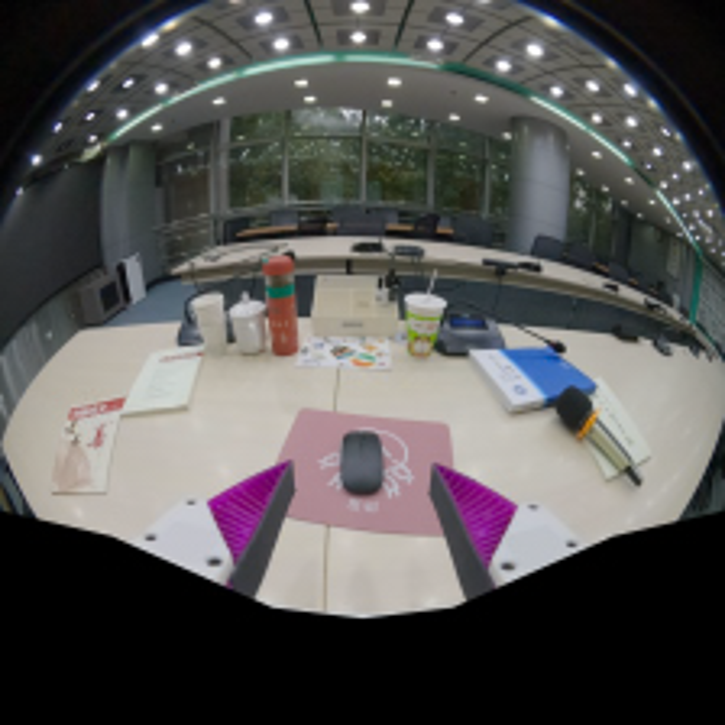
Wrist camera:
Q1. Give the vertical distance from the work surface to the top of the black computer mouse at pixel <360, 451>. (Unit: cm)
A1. 3 cm

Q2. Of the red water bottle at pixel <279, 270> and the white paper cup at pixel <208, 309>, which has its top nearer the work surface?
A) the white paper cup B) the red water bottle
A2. A)

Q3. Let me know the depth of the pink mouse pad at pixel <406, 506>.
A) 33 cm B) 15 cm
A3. A)

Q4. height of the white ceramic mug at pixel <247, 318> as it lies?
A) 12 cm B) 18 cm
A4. A)

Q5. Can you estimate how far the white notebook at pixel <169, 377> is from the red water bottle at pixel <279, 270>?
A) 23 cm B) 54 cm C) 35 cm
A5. C)

